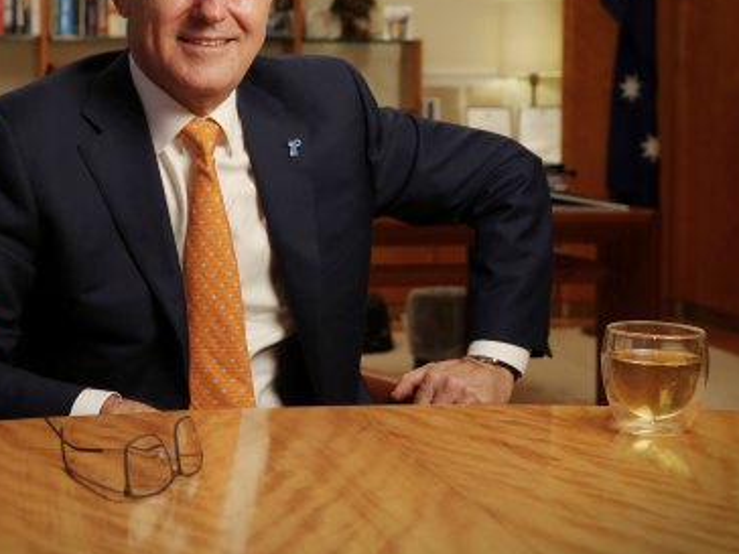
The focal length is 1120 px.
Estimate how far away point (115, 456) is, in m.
0.86
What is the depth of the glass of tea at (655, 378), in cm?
95.2
